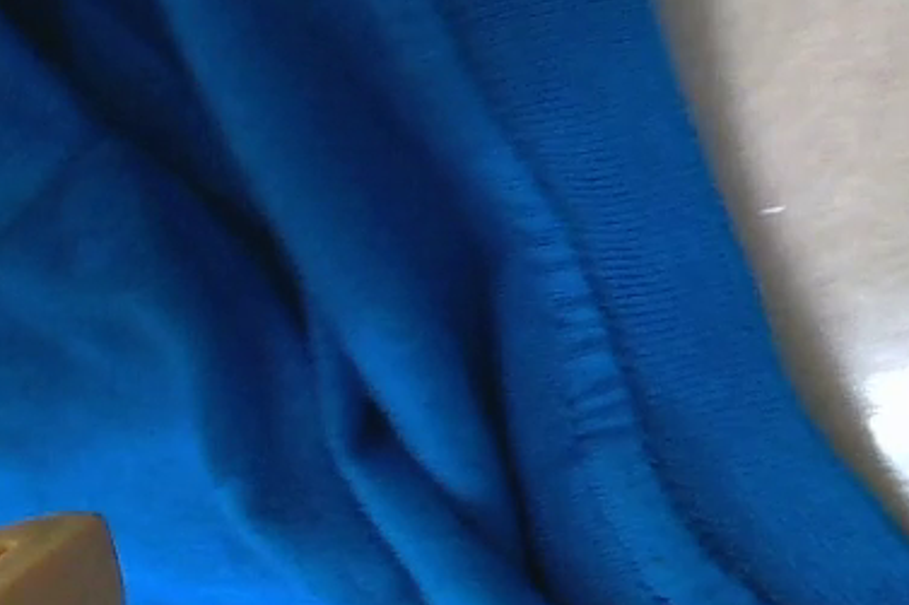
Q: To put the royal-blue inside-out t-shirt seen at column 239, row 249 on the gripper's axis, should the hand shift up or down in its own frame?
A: up
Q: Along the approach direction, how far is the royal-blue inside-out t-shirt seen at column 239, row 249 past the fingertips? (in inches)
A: 1.0
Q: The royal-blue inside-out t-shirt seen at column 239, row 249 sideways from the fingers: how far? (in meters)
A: 0.033 to the left
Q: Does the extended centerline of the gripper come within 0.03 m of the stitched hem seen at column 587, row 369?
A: Yes.
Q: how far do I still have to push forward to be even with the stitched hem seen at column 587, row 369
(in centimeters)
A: 1.2
